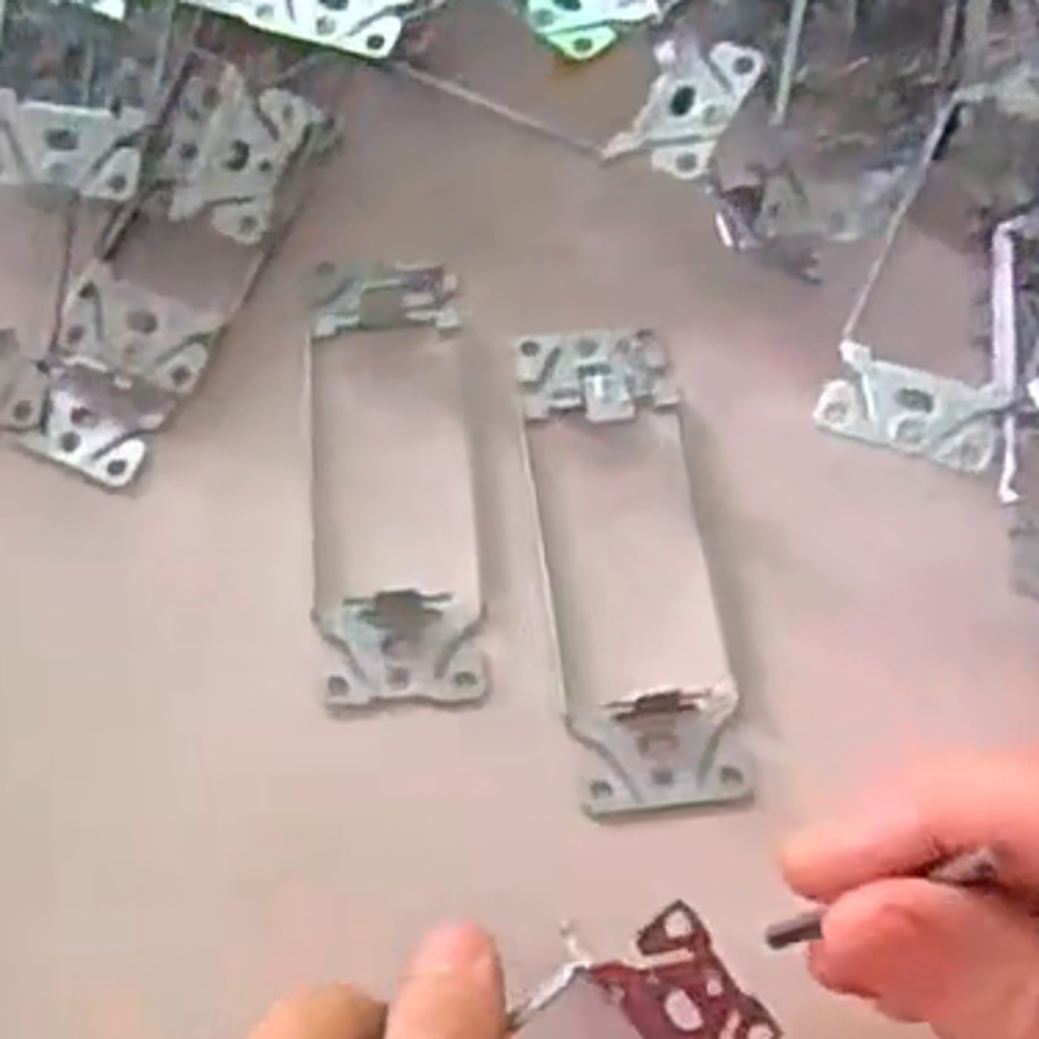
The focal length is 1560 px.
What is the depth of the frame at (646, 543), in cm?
31.4
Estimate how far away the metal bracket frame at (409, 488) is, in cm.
32.8
